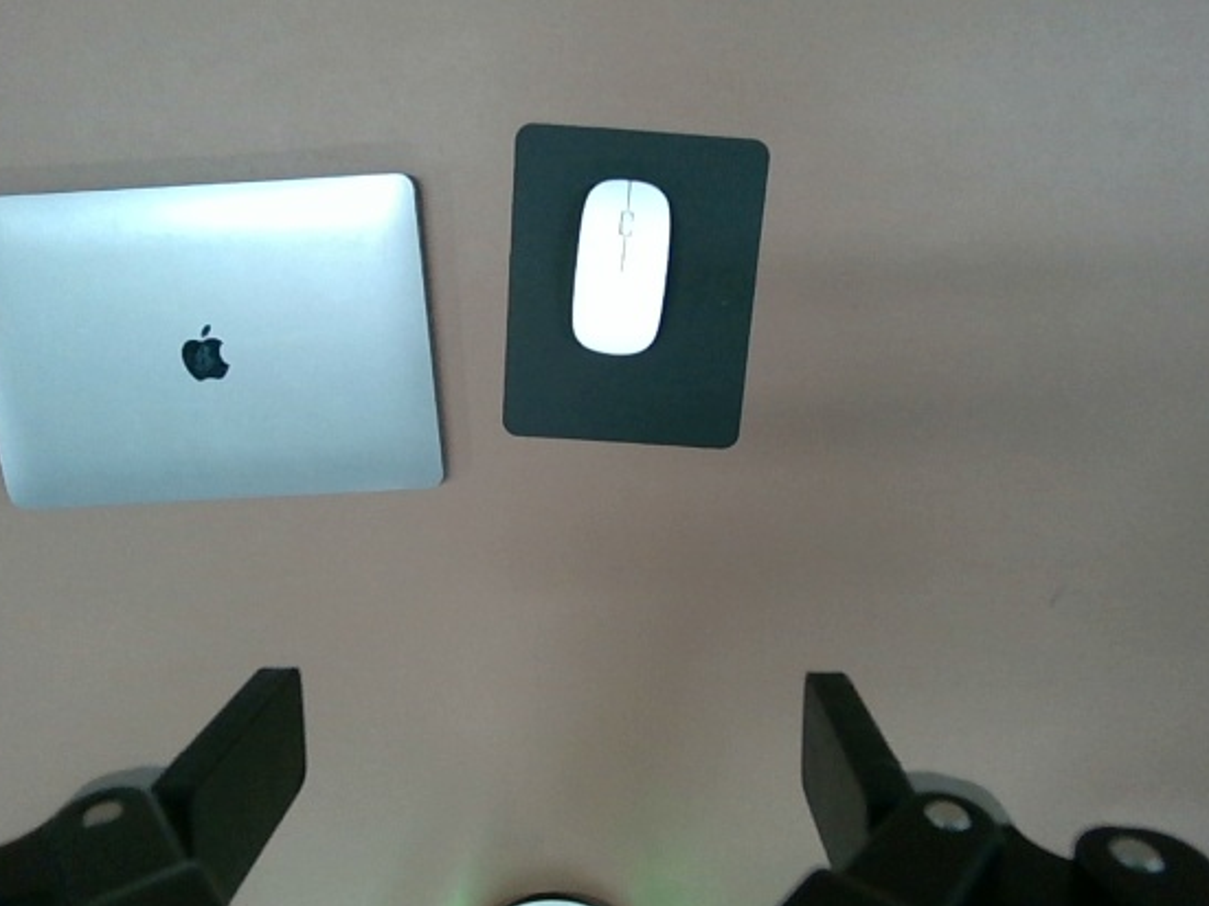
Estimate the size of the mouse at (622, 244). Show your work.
True size ≈ 11.2 cm
Endpoints: (614, 355), (628, 180)
Size in pixels = √((628 − 614)² + (355 − 180)²) = 176 px
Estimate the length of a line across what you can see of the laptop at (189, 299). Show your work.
True size ≈ 21.3 cm
Endpoints: (183, 188), (201, 499)
Size in pixels = √((201 − 183)² + (499 − 188)²) = 312 px
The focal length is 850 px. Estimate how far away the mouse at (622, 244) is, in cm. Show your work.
Distance = focal length × true size ÷ size in pixels = 850 × 11.2 ÷ 176 = 54.1 cm
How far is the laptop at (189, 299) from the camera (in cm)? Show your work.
Distance = focal length × true size ÷ size in pixels = 850 × 21.3 ÷ 312 = 58.0 cm
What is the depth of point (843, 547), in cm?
62.2
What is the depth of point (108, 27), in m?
0.525
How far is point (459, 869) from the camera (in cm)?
68.3
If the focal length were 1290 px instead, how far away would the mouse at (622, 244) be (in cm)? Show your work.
Distance = focal length × true size ÷ size in pixels = 1290 × 11.2 ÷ 176 = 82.1 cm
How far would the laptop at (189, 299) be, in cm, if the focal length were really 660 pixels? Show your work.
Distance = focal length × true size ÷ size in pixels = 660 × 21.3 ÷ 312 = 45.1 cm
